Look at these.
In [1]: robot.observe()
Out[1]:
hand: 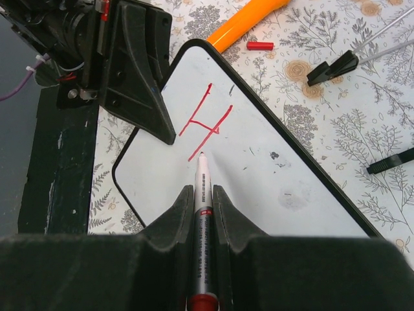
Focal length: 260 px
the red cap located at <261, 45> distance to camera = 40.9 cm.
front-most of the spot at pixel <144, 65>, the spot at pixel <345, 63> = The spot at pixel <144, 65>.
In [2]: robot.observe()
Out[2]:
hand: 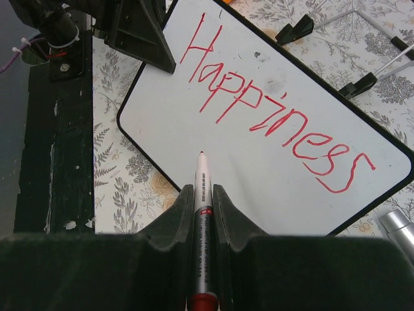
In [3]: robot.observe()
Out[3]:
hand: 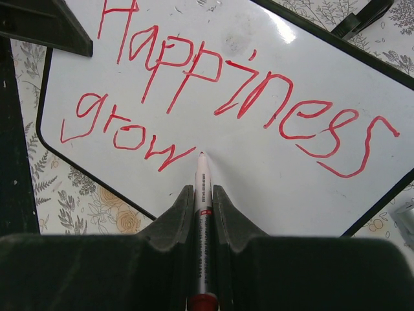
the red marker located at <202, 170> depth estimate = 15.6 cm.
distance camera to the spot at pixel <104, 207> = 29.6 cm.
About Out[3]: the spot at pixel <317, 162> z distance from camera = 18.5 cm.
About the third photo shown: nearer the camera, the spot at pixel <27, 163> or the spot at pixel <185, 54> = The spot at pixel <185, 54>.
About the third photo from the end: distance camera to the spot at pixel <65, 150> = 42.4 cm.
